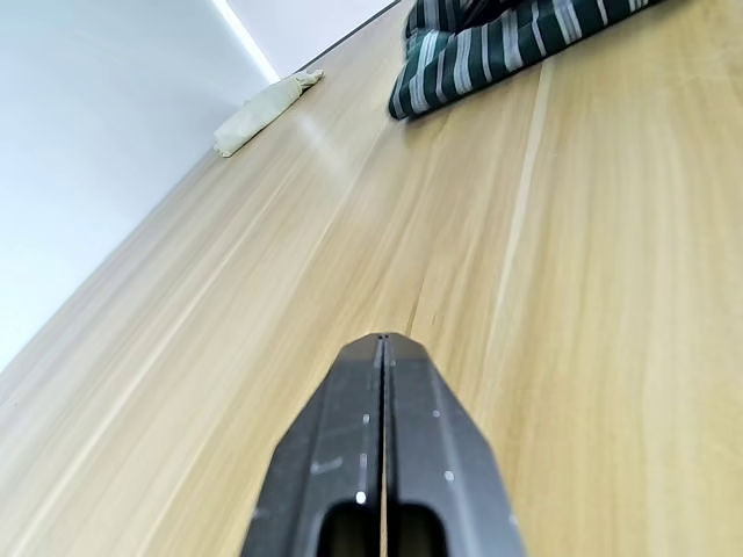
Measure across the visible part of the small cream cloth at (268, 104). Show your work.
Real span ≈ 21.6 cm
Endpoints: (214, 149), (306, 73)
Span in pixels = √((306 − 214)² + (149 − 73)²) = 119 px
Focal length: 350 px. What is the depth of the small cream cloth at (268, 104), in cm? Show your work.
Depth = focal length × real span ÷ span in pixels = 350 × 21.6 ÷ 119 = 63.5 cm
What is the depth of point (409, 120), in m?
0.318
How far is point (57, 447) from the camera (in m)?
0.270
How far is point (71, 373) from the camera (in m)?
0.359
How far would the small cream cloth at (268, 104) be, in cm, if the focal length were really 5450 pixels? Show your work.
Depth = focal length × real span ÷ span in pixels = 5450 × 21.6 ÷ 119 = 989.2 cm
